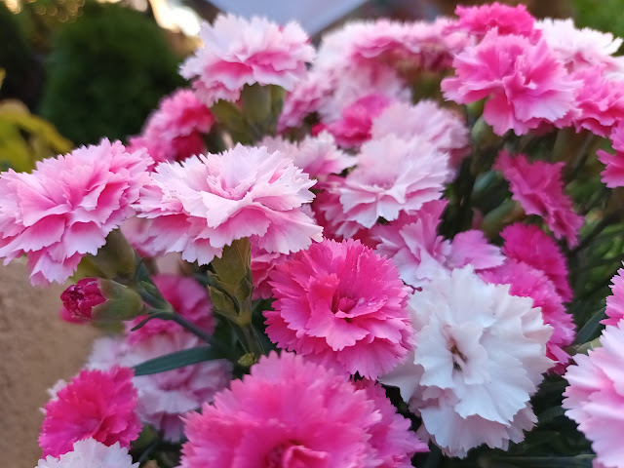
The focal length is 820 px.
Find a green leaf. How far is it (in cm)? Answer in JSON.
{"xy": [176, 360], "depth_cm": 27.3}
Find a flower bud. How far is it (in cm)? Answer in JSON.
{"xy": [100, 300], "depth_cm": 24.0}
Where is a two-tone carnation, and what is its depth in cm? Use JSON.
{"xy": [340, 308], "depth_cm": 22.6}
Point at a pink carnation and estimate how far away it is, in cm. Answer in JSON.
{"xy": [229, 203], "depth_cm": 21.4}
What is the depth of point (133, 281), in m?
0.253
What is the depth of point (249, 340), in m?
0.251
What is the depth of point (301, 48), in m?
0.304
